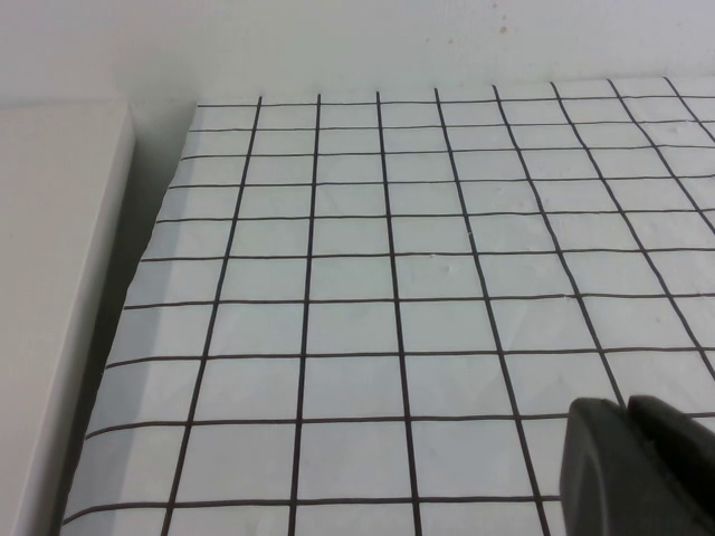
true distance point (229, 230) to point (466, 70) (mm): 267
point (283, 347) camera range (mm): 340
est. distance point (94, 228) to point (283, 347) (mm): 168
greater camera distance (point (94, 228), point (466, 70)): point (466, 70)
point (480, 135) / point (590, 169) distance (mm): 84
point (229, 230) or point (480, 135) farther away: point (480, 135)
